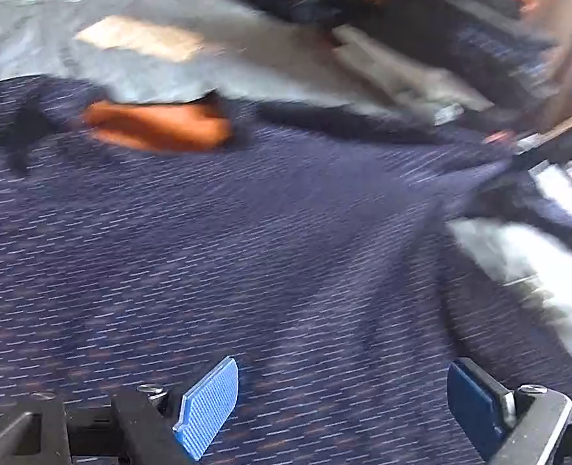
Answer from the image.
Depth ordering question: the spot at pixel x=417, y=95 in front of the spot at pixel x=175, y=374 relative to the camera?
no
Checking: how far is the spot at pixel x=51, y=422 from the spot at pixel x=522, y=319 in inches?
Just about 14.0 inches.
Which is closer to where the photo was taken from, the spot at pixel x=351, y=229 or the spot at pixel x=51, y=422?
Closer: the spot at pixel x=51, y=422
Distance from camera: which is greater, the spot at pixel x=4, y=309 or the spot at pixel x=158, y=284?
The spot at pixel x=158, y=284 sits farther back.
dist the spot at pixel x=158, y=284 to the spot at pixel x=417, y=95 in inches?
Roughly 22.0 inches.
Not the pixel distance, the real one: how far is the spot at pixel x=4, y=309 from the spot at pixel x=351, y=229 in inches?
Straight line: 10.4 inches.
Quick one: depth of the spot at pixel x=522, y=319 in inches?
13.8 inches from the camera.
